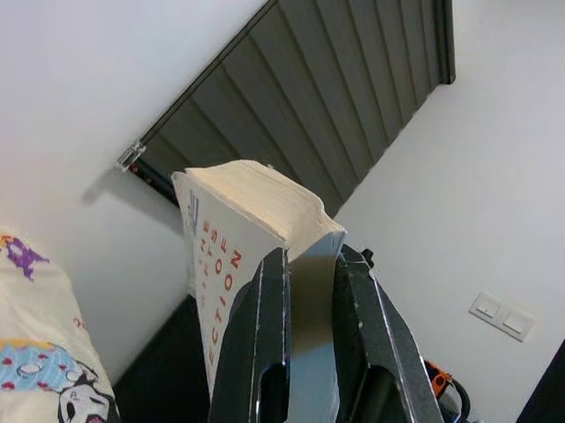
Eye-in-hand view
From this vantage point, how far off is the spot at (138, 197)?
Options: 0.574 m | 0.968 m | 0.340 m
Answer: 0.968 m
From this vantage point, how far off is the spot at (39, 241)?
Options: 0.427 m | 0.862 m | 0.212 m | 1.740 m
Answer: 0.862 m
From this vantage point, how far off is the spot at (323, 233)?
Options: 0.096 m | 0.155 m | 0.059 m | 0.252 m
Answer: 0.096 m
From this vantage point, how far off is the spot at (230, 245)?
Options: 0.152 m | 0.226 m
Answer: 0.152 m
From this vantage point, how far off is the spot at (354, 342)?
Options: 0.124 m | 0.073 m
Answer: 0.073 m
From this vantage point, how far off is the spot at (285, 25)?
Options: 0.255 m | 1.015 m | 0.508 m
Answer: 1.015 m
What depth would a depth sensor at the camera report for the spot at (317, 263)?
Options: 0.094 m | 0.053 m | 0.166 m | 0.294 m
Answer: 0.094 m
